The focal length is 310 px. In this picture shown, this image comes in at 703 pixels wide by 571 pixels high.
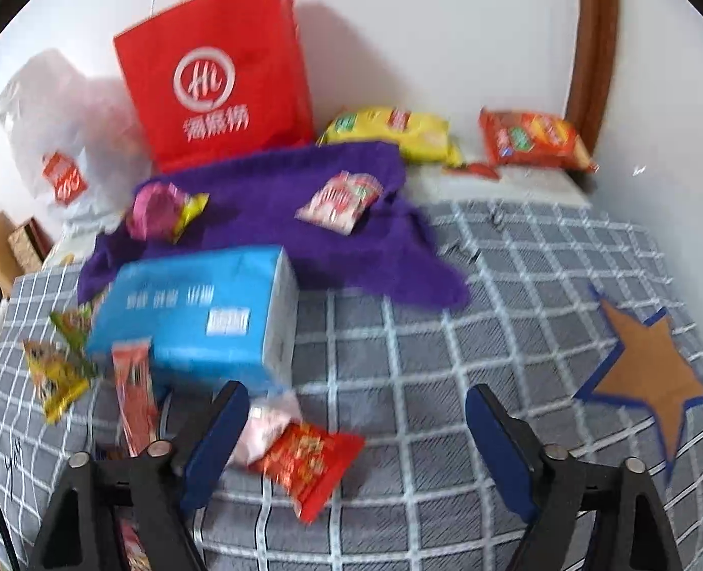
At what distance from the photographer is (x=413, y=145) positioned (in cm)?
36.8

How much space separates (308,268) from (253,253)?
0.048 metres

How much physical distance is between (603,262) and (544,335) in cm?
14.3

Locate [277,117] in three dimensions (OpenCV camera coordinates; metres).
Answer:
(-0.092, -0.208, 0.337)

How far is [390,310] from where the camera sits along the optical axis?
233mm

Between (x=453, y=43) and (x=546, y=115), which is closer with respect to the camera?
(x=453, y=43)

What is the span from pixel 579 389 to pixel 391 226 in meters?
0.193

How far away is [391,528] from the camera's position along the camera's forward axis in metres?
0.132

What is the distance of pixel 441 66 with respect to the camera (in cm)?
38.3

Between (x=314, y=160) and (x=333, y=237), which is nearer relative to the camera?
(x=333, y=237)

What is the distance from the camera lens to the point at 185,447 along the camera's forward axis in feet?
0.217

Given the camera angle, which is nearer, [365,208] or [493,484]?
[493,484]

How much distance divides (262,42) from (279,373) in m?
0.344

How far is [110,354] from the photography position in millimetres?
161

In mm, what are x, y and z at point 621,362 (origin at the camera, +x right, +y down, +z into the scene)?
(215, 58, 172)

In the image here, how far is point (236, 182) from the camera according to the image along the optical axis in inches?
14.72

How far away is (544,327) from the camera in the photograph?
0.206 metres

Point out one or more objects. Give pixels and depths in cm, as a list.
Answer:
- yellow bag (396,131): 37.8 cm
- red packet (310,459): 14.0 cm
- orange-red bag (533,141): 37.2 cm
- blue box (199,313): 17.2 cm
